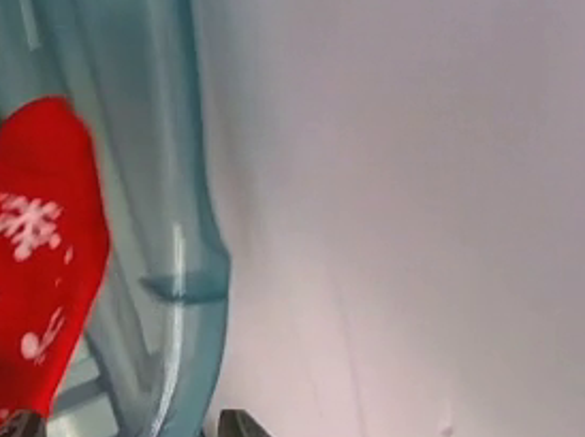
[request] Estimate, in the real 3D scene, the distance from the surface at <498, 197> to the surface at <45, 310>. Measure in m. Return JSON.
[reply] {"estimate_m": 0.130}
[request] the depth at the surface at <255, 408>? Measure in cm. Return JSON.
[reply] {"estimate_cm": 28.7}
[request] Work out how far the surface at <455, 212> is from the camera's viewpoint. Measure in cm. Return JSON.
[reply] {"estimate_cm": 15.2}
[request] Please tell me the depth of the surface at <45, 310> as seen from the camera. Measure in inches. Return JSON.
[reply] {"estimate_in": 8.6}
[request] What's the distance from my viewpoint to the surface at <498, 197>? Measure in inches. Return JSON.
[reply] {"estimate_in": 5.5}
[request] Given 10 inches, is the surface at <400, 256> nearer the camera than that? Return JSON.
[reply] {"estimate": true}
